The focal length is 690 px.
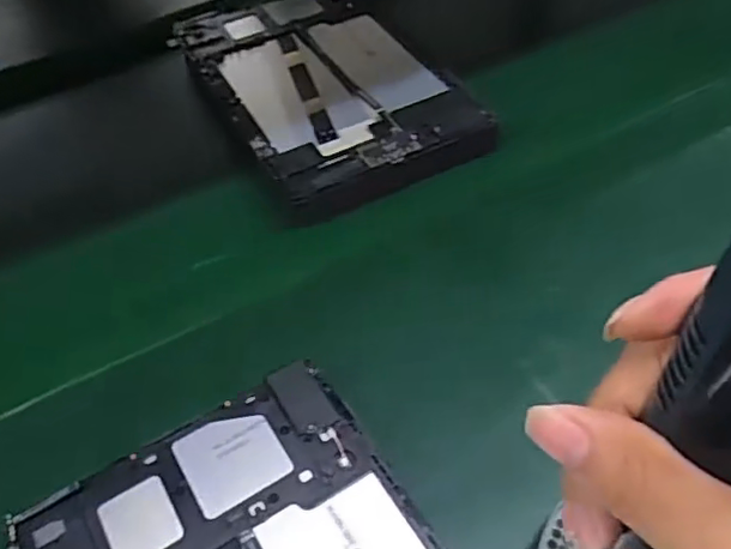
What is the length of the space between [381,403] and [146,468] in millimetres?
113

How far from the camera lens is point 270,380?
321 mm

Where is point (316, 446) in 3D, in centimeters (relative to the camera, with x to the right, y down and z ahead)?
(-2.2, 7.6, 30.5)

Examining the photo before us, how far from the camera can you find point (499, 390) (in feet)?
1.087

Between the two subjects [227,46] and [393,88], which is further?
[227,46]

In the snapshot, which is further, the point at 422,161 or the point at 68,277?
the point at 422,161

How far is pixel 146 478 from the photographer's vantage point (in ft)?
0.976

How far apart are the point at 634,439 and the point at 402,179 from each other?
29.4 cm

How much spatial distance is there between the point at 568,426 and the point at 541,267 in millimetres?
197

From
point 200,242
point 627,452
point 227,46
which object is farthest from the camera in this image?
point 227,46

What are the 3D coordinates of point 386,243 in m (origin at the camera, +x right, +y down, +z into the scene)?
(0.013, -0.019, 0.418)

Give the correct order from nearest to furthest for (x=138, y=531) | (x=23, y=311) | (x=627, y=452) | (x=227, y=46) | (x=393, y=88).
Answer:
(x=627, y=452)
(x=138, y=531)
(x=23, y=311)
(x=393, y=88)
(x=227, y=46)

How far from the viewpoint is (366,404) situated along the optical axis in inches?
13.34

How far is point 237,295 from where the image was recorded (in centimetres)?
39.6

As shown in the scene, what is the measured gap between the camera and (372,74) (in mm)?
500

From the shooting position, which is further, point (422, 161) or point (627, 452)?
point (422, 161)

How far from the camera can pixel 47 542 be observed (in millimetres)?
281

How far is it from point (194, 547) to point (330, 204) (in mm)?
225

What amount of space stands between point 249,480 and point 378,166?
217 mm

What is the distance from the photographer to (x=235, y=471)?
0.298 m

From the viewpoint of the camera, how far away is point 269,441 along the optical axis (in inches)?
12.09

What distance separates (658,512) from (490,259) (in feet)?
0.755

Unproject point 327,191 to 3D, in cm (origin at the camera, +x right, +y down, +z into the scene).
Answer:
(-2.4, -5.2, 43.2)
